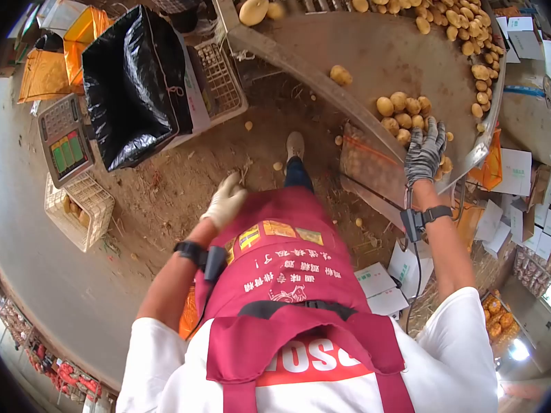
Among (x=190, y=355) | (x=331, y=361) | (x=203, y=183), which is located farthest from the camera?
(x=203, y=183)

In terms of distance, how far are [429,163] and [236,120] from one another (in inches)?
35.80

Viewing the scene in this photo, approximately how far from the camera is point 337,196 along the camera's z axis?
48.04 inches

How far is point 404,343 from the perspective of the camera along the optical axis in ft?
0.53

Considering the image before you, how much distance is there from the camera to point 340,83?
32.1 cm

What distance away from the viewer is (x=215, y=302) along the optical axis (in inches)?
12.40

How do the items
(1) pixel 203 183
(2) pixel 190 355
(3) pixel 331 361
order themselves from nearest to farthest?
(3) pixel 331 361 → (2) pixel 190 355 → (1) pixel 203 183

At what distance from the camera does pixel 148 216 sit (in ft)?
3.93

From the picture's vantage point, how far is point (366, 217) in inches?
50.15

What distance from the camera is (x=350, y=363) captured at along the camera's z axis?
153mm

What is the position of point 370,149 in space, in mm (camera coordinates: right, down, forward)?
(419, -252, 845)

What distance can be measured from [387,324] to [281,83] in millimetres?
1073

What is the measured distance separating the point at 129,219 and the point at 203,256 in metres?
1.19

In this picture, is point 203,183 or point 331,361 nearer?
point 331,361

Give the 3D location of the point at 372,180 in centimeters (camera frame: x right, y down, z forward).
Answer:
(43.0, -11.5, 86.0)

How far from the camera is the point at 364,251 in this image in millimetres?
1373

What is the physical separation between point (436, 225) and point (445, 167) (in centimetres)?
24.1

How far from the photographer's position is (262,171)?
112.8 cm

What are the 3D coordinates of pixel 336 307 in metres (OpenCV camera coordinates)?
(0.086, 0.143, 0.266)

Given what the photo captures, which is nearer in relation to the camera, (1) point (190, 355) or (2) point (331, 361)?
(2) point (331, 361)

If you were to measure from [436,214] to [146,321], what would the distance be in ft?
1.67

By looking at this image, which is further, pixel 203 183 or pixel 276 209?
pixel 203 183

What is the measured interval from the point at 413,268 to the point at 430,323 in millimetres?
1206
